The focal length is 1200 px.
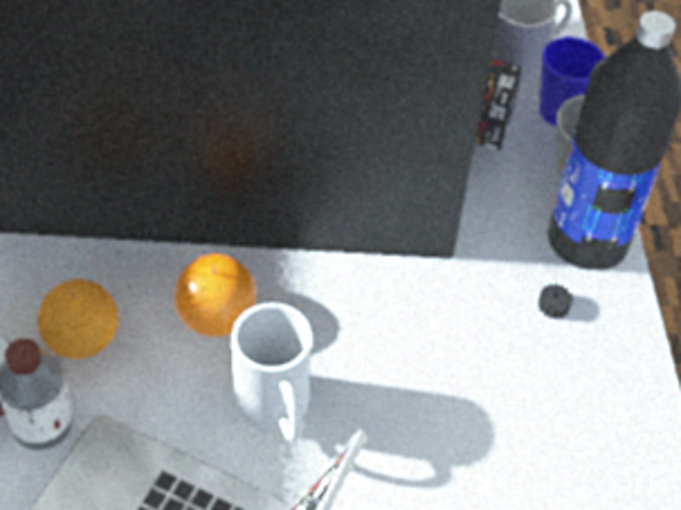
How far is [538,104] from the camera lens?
1.415m

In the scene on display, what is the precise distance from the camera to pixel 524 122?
4.583 ft

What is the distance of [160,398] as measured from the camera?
1159 millimetres

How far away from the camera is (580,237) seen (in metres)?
1.235

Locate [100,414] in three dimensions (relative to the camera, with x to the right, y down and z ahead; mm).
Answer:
(-226, 149, 1134)

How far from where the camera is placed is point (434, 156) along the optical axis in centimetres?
114.2

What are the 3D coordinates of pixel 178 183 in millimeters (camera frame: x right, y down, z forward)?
(-162, -72, 1190)

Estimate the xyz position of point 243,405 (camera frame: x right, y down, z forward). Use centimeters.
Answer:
(-9.0, 13.9, 112.4)

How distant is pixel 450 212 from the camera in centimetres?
121.0

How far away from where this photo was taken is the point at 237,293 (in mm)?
1155

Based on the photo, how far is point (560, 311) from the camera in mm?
1225

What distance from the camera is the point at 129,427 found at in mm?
1126
